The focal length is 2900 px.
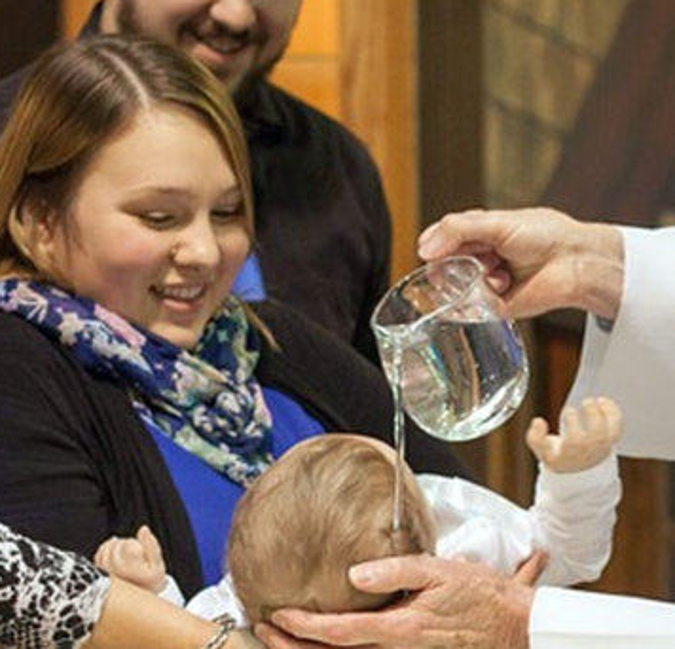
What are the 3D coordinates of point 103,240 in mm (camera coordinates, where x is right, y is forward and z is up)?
(-268, 3319, 96)

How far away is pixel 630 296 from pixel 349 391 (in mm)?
398

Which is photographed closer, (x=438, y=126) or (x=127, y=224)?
(x=127, y=224)

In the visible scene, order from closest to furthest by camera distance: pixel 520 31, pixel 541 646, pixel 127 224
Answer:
pixel 541 646, pixel 127 224, pixel 520 31

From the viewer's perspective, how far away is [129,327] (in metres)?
3.30

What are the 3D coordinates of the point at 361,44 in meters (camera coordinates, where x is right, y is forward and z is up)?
(0.05, 5.75, 0.55)

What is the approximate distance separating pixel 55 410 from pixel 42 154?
1.17 ft

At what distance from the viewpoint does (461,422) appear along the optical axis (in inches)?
127

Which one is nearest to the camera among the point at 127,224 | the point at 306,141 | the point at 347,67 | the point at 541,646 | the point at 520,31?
the point at 541,646

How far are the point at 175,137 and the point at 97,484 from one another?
44 centimetres

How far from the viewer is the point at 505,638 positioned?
2.95 meters

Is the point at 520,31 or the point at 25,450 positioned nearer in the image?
the point at 25,450

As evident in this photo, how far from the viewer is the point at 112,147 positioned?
336 cm

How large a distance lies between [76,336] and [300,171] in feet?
3.59

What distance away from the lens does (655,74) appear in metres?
8.90

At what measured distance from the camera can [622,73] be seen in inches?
342

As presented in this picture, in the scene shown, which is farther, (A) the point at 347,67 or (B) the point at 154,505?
(A) the point at 347,67

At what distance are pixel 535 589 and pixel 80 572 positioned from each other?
0.47 m

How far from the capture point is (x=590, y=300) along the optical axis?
12.1 feet

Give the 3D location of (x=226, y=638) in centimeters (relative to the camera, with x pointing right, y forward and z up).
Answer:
(-11, 301, -33)

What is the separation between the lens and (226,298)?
11.5ft

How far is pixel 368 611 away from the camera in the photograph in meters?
3.01

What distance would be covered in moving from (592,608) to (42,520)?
618 millimetres
